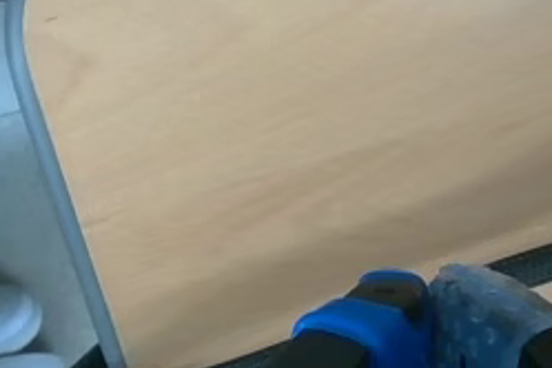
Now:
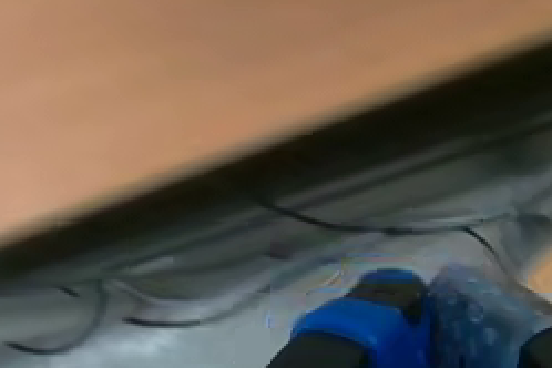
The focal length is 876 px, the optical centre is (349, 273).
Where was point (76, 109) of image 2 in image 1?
out of view
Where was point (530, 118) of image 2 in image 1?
out of view
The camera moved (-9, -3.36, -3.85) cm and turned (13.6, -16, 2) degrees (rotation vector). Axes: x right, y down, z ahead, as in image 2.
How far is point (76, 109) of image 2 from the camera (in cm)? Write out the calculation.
In image 1: out of view, so can't triangulate
Depth ≈ 41.5 cm
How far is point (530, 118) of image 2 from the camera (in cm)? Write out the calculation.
In image 1: out of view, so can't triangulate
Depth ≈ 54.4 cm
